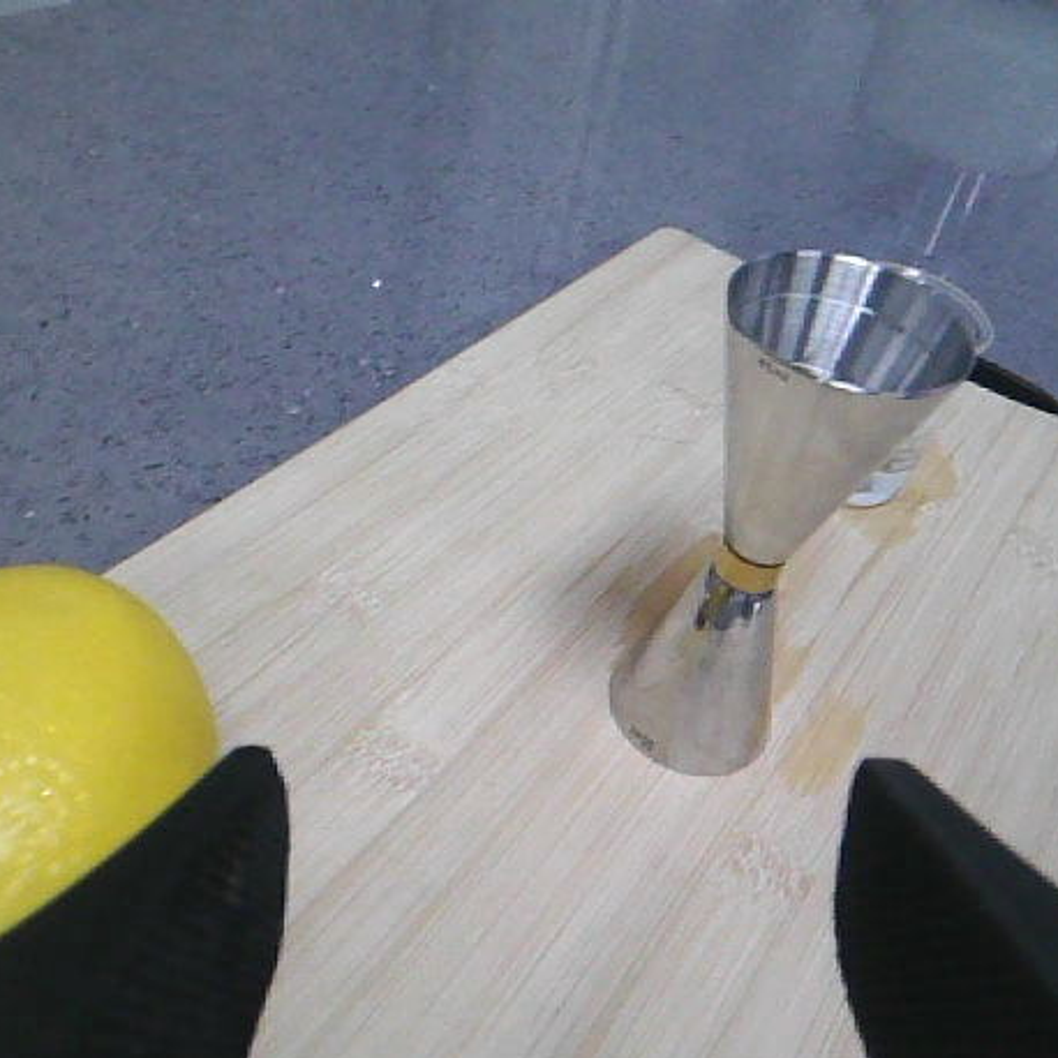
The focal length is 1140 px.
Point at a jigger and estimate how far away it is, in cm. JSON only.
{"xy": [846, 347], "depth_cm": 22.9}
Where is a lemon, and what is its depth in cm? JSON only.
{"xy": [26, 714], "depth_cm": 18.1}
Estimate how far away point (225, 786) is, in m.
0.101
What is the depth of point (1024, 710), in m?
0.306
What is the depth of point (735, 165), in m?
0.572
